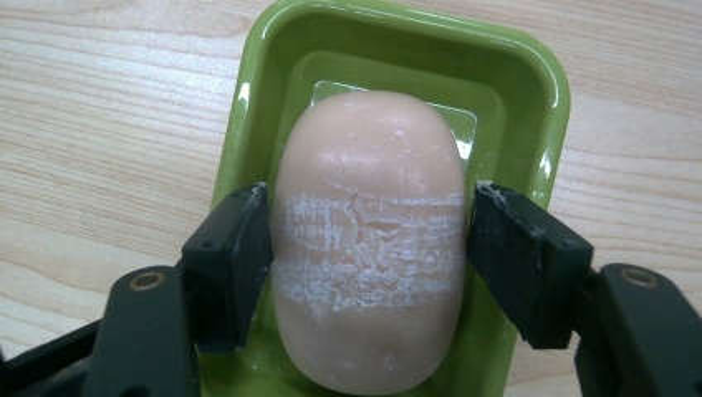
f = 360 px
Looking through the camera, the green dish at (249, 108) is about 100 mm away.
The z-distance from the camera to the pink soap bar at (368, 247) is 82 mm.
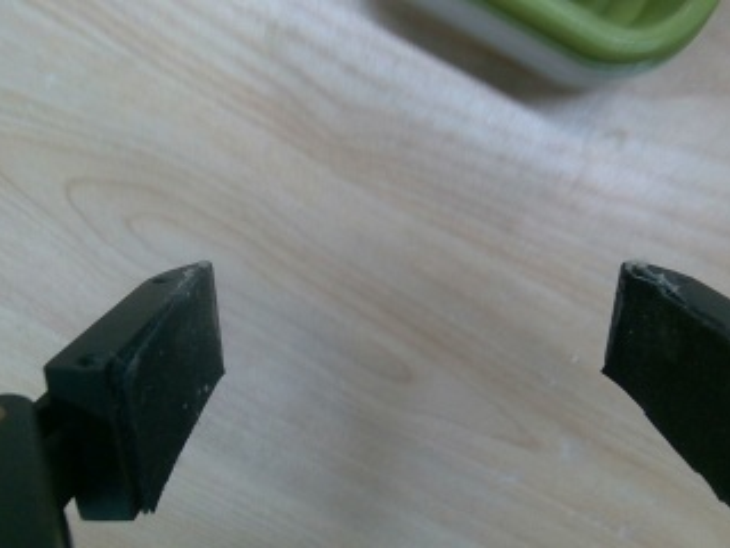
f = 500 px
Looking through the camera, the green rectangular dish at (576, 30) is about 110 mm away.
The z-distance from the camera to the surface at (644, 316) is 87 mm.
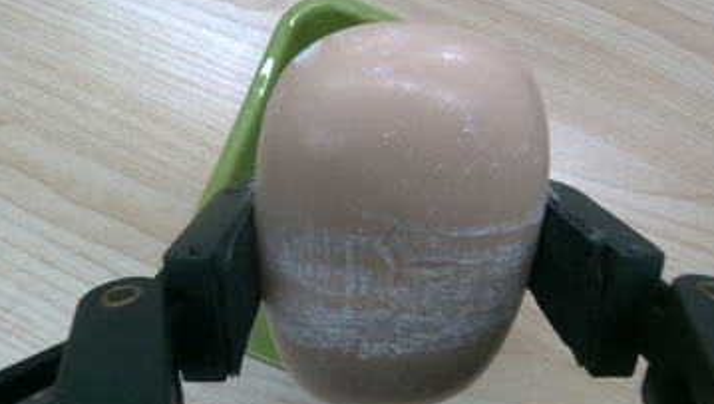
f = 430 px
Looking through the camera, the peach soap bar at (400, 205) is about 73 mm away.
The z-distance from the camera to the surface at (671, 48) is 184 mm.
